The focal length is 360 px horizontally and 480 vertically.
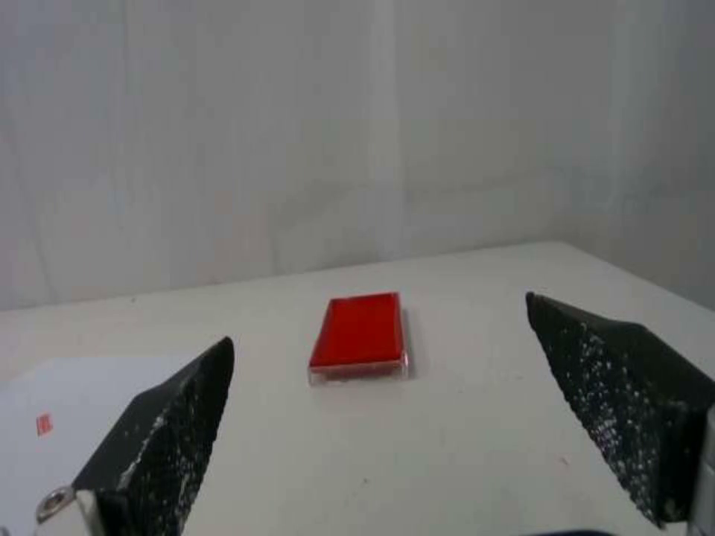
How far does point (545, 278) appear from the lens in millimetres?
489

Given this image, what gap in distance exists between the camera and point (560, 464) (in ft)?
0.76

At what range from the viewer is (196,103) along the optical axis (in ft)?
1.83

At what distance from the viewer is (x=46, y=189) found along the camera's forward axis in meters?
0.59

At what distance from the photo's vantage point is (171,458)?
8.1 cm

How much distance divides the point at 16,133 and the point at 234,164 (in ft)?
1.13

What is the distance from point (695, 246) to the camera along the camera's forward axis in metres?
0.59

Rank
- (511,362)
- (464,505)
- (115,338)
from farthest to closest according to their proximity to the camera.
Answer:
(115,338) > (511,362) > (464,505)

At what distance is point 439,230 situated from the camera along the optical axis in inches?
24.17

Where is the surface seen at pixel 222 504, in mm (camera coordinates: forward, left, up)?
(233, 88, -114)

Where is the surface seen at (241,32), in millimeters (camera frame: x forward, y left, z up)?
(532, 173, 265)

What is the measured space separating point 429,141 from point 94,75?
0.52 meters

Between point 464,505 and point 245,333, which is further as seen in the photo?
point 245,333

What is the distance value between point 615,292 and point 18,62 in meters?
0.87

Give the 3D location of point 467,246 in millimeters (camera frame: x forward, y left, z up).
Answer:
(622, -188, 31)

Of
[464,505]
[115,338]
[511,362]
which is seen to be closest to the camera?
[464,505]

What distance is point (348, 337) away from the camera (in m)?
0.38

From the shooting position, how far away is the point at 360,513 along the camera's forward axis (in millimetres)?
217

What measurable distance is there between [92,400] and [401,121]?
0.48 m

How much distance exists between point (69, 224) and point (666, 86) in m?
0.97

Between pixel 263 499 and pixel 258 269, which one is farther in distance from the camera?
pixel 258 269

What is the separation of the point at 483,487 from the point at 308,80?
0.48 meters

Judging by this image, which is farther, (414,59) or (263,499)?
(414,59)
